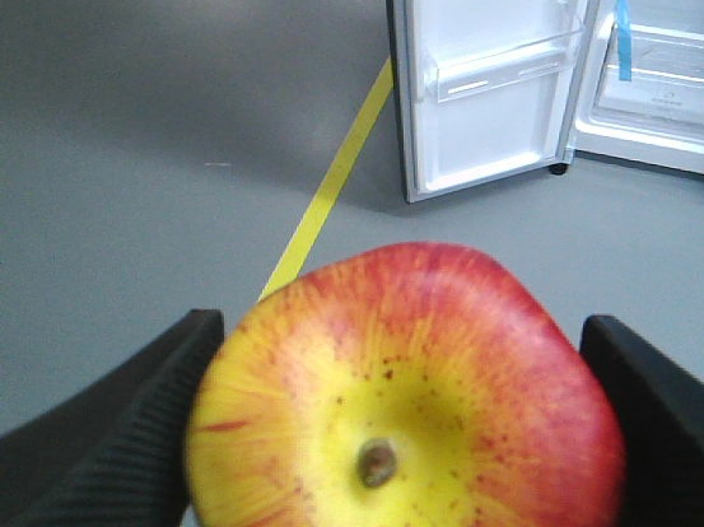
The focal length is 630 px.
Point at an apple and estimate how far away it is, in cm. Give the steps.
Position in the image: (400, 390)
Edge pixels: (201, 385), (598, 385)
Size in pixels = 598 − 201 = 397 px
True size ≈ 6.1 cm
Depth = focal length × true size ÷ size in pixels = 630 × 6.1 ÷ 397 = 9.7 cm
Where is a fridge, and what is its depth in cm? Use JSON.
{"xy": [632, 37], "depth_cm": 128.9}
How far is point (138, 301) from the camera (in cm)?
136.3
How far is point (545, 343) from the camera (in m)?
0.100
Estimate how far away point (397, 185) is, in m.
1.519
